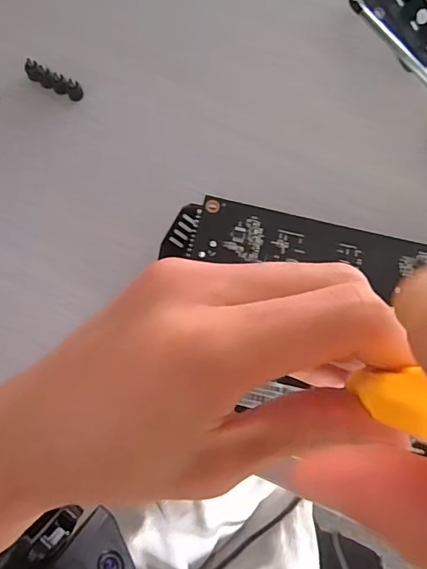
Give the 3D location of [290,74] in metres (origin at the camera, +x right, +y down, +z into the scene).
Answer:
(0.049, -0.137, 0.291)

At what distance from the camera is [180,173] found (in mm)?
293

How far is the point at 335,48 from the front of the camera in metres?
0.286

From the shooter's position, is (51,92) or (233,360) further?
(51,92)

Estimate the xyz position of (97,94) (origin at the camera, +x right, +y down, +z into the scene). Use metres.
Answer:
(-0.073, -0.119, 0.270)

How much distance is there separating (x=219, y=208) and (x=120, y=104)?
0.114m

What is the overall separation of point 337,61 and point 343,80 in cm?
1.2

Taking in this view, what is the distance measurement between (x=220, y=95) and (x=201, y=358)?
23.2 centimetres

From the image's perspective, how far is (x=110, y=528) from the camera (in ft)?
0.627

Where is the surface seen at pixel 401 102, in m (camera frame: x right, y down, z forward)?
(0.114, -0.112, 0.279)

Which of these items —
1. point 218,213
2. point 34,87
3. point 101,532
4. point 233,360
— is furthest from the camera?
point 34,87

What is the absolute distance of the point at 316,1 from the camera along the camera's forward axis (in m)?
0.288

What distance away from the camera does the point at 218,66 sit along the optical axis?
0.945ft

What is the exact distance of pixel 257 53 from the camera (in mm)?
290

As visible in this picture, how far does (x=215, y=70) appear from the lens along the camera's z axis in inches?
11.33

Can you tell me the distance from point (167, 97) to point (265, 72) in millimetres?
66

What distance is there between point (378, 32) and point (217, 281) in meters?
0.241

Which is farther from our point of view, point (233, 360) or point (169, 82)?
point (169, 82)

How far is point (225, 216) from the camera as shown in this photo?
0.717 ft

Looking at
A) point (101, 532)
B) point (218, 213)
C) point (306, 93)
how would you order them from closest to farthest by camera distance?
point (101, 532) → point (218, 213) → point (306, 93)

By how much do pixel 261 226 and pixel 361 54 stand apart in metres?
0.149

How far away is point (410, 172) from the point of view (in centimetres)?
27.8

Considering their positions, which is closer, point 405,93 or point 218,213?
point 218,213
